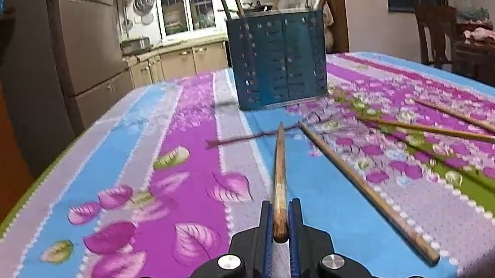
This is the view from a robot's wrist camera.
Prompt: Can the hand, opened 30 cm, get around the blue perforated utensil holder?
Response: yep

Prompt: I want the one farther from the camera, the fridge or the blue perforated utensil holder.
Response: fridge

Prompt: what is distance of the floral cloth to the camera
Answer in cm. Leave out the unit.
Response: 22.6

